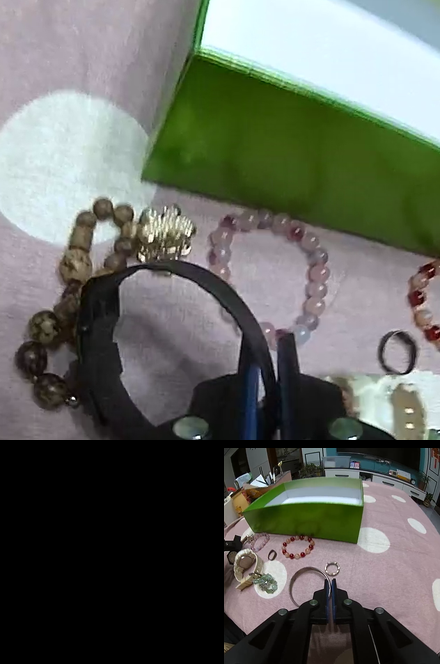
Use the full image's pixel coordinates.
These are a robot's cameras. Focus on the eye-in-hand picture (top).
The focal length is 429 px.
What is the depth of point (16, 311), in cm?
12.6
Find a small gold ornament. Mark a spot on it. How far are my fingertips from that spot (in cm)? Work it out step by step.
Where the fingertips would meet: at (263, 347), depth ≈ 13.1 cm
Small gold ornament: at (164, 229), depth ≈ 15.0 cm
Ahead = object depth - fingertip depth = 15.0 - 13.1 = 1.9 cm
Right of the fingertips ≈ -3.5 cm
Down from the fingertips ≈ -3.7 cm
Straight-line distance = √(ahead² + right² + down²) = √(1.9² + (-3.5)² + (-3.7)²) = 5.4 cm
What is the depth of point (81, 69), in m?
0.171
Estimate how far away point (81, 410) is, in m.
0.124
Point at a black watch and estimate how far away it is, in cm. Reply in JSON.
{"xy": [153, 344], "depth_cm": 14.4}
